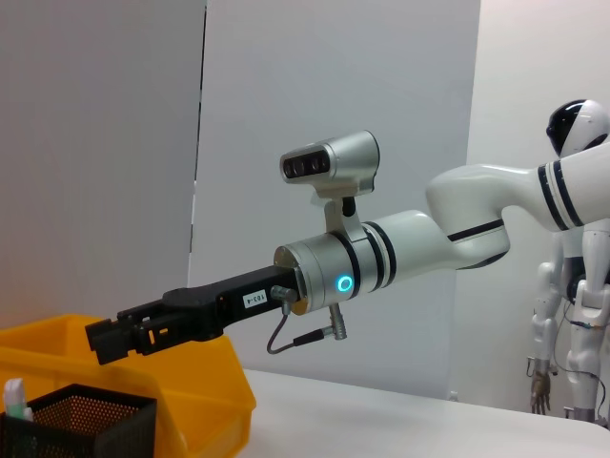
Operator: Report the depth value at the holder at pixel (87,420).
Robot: about 16.9 in
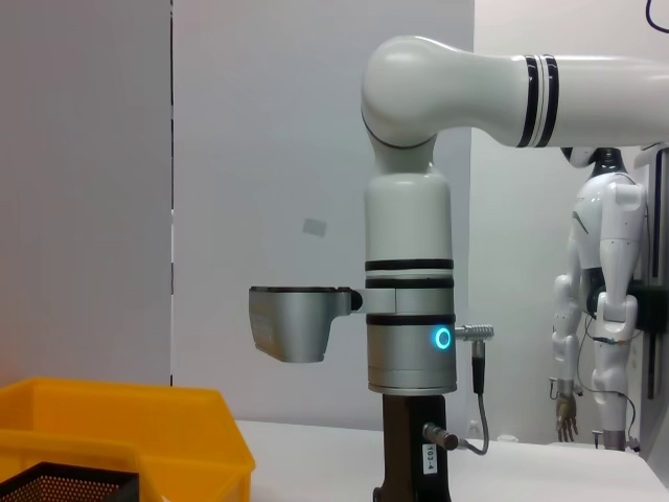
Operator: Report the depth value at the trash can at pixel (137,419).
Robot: about 22.1 in
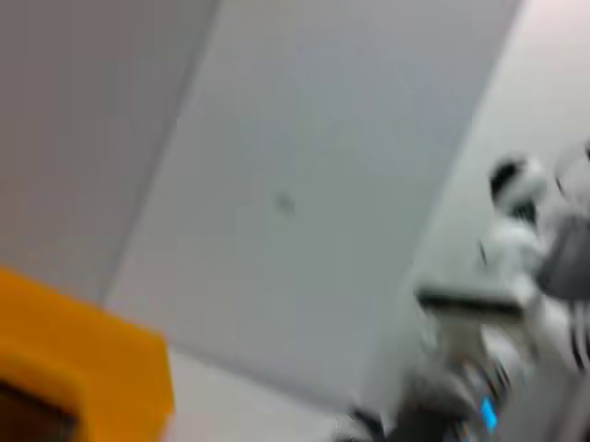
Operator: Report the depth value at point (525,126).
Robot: about 101.4 in
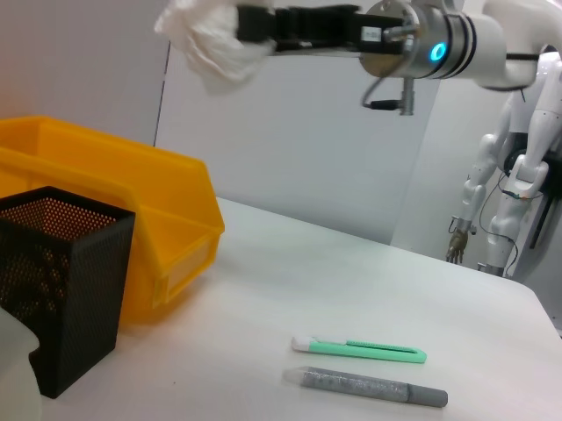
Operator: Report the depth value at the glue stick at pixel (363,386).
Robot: about 16.4 in
